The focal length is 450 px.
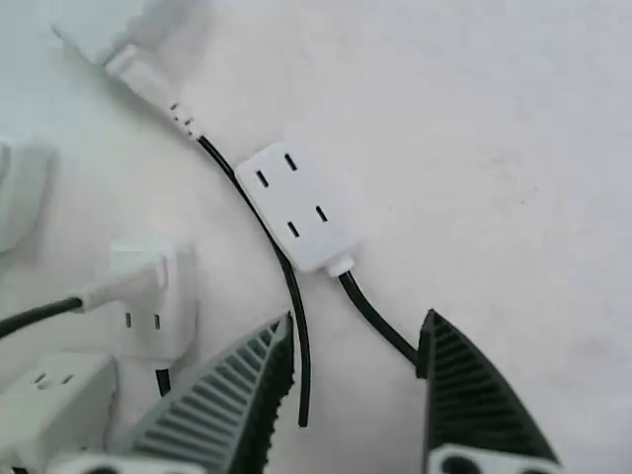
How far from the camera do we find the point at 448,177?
150 mm

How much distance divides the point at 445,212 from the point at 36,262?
0.490 feet

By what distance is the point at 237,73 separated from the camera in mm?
141

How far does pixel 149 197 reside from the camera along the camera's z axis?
6.14 inches

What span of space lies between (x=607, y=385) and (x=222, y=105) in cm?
18.0

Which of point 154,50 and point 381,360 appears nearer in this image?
point 154,50

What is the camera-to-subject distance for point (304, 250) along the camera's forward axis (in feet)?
0.525

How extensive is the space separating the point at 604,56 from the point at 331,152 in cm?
8.8

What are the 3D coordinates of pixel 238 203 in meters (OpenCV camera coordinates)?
(-0.024, -0.010, 0.156)

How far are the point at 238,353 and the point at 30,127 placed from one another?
0.107 meters

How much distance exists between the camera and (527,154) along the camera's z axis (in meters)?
0.147

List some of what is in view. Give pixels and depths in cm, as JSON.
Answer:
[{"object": "outlet socket", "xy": [301, 207], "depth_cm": 15.5}, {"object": "counter", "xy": [513, 149], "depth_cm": 14.6}]

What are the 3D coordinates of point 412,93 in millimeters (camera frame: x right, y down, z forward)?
(33, -44, 142)

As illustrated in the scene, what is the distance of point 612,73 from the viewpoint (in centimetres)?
13.8

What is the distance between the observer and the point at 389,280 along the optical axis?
0.538 ft

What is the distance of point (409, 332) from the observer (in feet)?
0.562

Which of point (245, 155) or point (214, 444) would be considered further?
point (245, 155)

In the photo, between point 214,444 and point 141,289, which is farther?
point 141,289
